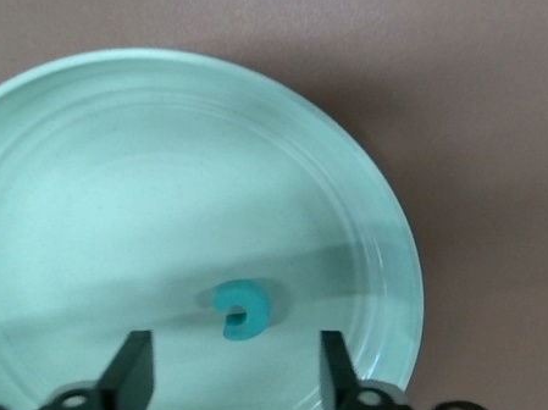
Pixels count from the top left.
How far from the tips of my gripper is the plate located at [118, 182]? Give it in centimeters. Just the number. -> 7.7
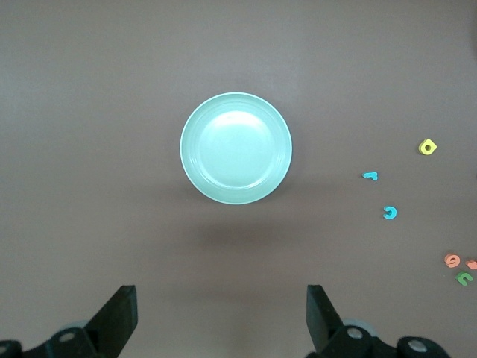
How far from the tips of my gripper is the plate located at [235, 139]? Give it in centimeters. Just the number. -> 38.7
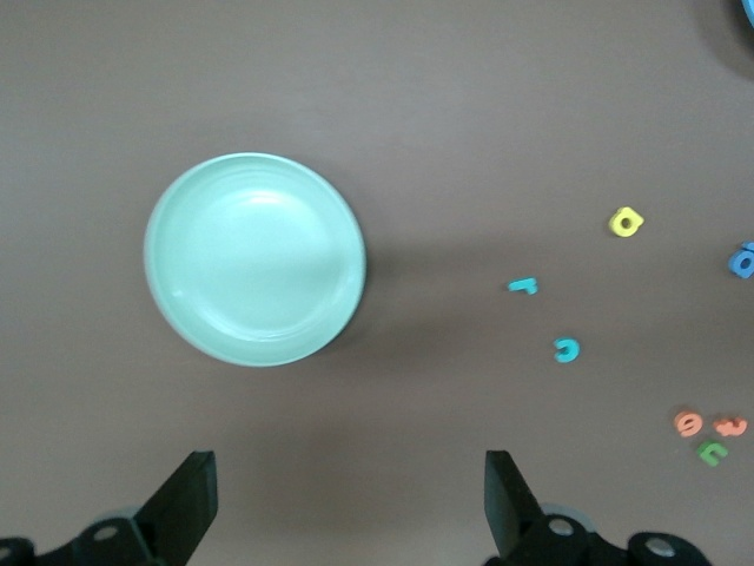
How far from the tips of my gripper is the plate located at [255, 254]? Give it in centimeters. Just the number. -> 30.6
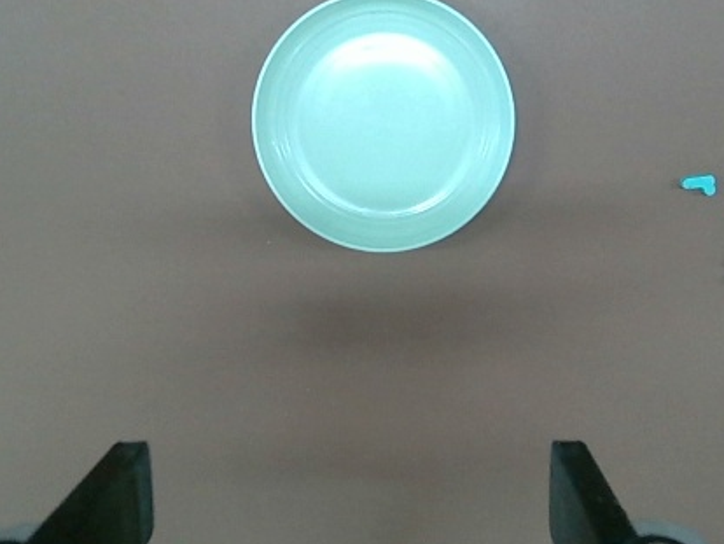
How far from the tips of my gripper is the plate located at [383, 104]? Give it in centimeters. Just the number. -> 38.6
